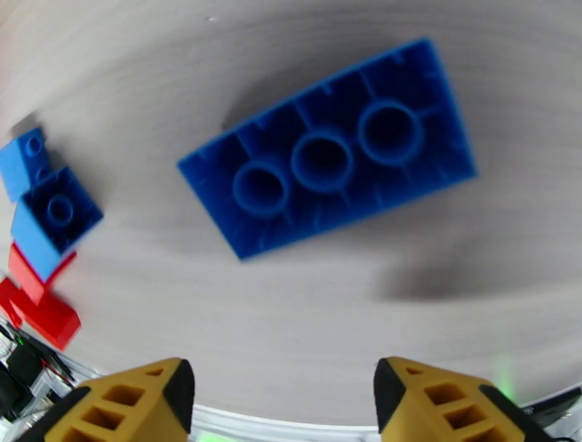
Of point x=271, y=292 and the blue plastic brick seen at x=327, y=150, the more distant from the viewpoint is point x=271, y=292.
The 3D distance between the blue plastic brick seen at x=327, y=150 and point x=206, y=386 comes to 18.3 centimetres.
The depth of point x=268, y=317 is 12.6 centimetres.
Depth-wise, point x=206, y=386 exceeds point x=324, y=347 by 5.2 centimetres.
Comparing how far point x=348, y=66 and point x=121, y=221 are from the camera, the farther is point x=121, y=221.
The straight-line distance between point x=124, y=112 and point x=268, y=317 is 9.9 centimetres.
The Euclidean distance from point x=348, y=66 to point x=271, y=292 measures 8.5 centimetres.
